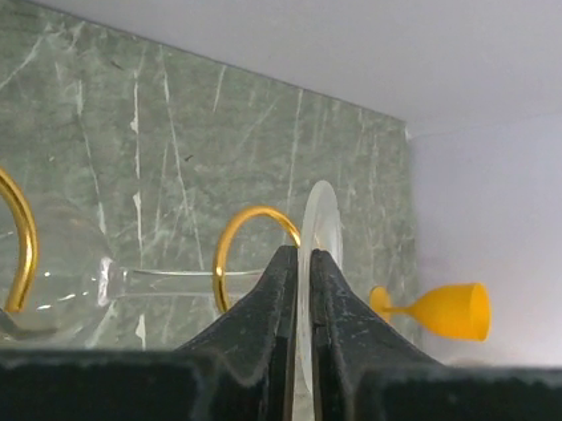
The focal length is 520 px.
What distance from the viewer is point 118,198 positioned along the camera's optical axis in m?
0.486

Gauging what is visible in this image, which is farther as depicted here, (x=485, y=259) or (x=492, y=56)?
(x=485, y=259)

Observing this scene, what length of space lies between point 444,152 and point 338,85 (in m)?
0.341

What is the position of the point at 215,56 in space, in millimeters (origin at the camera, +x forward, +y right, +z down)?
(588, -73, -175)

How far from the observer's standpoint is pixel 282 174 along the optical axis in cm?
67.3

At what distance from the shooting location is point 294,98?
70.6 centimetres

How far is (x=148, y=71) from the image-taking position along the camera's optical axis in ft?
1.707

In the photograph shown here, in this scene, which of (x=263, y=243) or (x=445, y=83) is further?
(x=445, y=83)

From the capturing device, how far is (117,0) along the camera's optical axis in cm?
44.4

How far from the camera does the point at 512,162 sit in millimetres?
887

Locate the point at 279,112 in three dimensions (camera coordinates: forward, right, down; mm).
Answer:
(678, -1, -129)

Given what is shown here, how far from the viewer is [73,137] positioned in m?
0.456

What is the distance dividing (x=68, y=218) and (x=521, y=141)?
0.744m

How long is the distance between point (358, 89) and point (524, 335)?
0.515 m

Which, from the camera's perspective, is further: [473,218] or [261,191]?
[473,218]

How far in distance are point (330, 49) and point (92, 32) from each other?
0.252 meters

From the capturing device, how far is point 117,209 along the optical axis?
1.591 feet

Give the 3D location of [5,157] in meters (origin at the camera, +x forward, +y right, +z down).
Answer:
(0.412, -0.213, -0.042)

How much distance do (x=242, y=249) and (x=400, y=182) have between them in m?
0.428

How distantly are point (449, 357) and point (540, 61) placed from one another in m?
0.575

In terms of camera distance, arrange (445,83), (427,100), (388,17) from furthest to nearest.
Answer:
(427,100)
(445,83)
(388,17)

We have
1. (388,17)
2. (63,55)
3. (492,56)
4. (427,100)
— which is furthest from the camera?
(427,100)

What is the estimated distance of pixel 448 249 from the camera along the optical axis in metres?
0.960
